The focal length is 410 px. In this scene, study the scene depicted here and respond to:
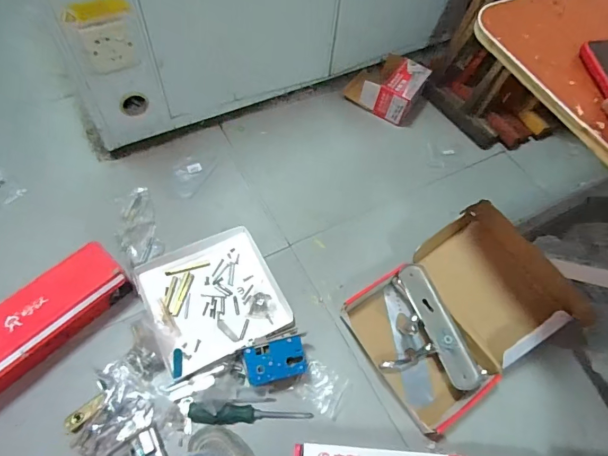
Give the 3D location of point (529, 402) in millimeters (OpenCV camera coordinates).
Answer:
(382, 296, 691)

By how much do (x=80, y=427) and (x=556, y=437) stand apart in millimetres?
751

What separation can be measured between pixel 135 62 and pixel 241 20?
0.23 m

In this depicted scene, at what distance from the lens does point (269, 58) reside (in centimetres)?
91.6

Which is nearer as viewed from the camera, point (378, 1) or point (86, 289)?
point (86, 289)

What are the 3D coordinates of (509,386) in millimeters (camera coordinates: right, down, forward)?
(354, 274, 704)

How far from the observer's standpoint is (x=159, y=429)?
0.63 metres

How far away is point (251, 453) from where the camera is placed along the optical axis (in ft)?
2.04

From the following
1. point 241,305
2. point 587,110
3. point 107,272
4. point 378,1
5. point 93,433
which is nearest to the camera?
point 587,110

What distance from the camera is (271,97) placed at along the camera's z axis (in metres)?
0.98

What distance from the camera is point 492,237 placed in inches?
28.39

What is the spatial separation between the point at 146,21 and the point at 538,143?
88.0 cm

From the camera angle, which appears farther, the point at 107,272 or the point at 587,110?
the point at 107,272

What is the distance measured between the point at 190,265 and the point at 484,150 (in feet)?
2.40

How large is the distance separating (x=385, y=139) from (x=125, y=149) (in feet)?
1.93

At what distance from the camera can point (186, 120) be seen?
2.992 feet

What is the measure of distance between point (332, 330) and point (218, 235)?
29.4 centimetres

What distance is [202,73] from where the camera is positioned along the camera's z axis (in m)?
0.85

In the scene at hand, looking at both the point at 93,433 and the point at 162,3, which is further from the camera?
the point at 162,3

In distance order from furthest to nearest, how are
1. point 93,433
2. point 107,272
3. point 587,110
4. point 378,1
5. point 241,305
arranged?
point 378,1 > point 241,305 > point 107,272 > point 93,433 > point 587,110

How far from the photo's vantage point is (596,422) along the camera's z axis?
0.65 m

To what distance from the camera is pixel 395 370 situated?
0.71m

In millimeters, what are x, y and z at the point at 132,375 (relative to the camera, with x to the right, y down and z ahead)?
(-276, 236, 655)
